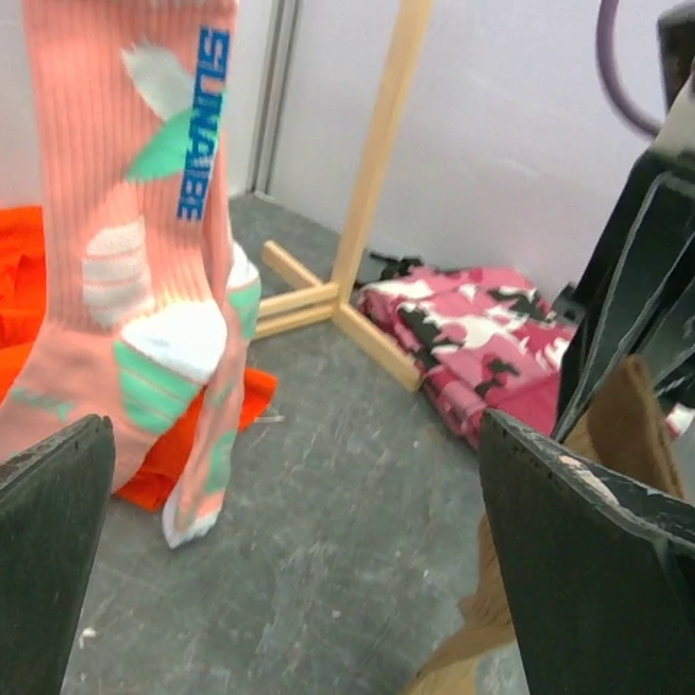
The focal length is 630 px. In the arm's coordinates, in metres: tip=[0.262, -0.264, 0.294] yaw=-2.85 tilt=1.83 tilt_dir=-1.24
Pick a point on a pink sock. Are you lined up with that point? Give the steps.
Pink sock: at (128, 58)
Where the gripper would land, going straight down: below the picture
Offset right in the picture ≈ -0.074 m
Offset up in the picture ≈ 0.161 m
Picture right, in the arm's axes = (cos(yaw), sin(yaw)) = (cos(-2.85), sin(-2.85)) = (-0.958, -0.287)
Picture up, in the arm's axes = (-sin(yaw), cos(yaw)) = (0.287, -0.958)
Move = offset right × picture right + offset up × picture up = -0.074 × (-0.958, -0.287) + 0.161 × (0.287, -0.958) = (0.117, -0.133) m
Goal = tip + move = (0.262, -0.264) + (0.117, -0.133) = (0.379, -0.397) m
Distance to move = √(0.117² + (-0.133)²) = 0.177 m
Lined up (within 0.02 m)? 0.177 ≥ 0.02, so no
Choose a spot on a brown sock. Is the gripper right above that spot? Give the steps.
Brown sock: at (618, 437)
Where the gripper would land, going straight down: below the picture
Offset right in the picture ≈ 0.117 m
Offset up in the picture ≈ 0.045 m
Picture right, in the arm's axes = (cos(yaw), sin(yaw)) = (cos(-2.85), sin(-2.85)) = (-0.958, -0.287)
Picture up, in the arm's axes = (-sin(yaw), cos(yaw)) = (0.287, -0.958)
Move = offset right × picture right + offset up × picture up = 0.117 × (-0.958, -0.287) + 0.045 × (0.287, -0.958) = (-0.099, -0.077) m
Goal = tip + move = (0.262, -0.264) + (-0.099, -0.077) = (0.163, -0.341) m
Distance to move = √((-0.099)² + (-0.077)²) = 0.125 m
Lined up (within 0.02 m)? 0.125 ≥ 0.02, so no
